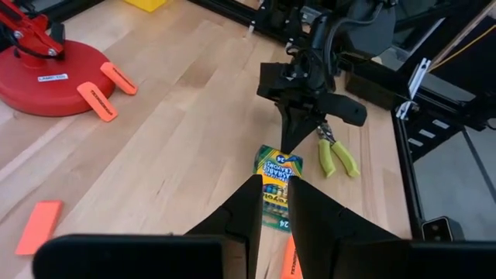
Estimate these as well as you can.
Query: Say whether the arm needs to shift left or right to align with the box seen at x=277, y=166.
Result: right
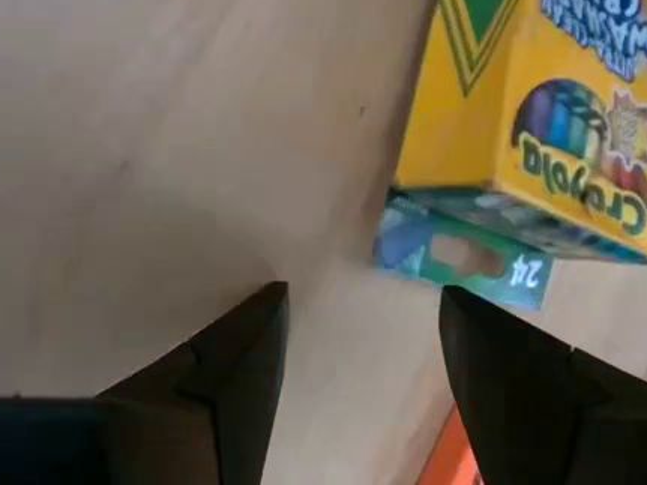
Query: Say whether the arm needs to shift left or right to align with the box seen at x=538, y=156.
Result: right
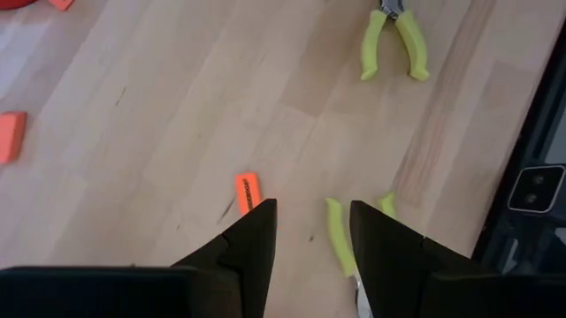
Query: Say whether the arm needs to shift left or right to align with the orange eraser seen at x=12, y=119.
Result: left
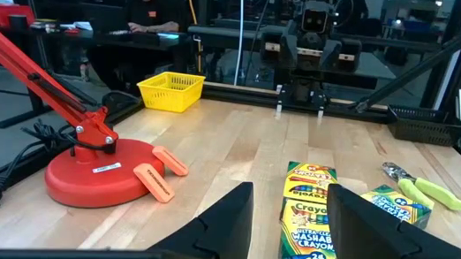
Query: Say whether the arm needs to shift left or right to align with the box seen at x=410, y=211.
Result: right
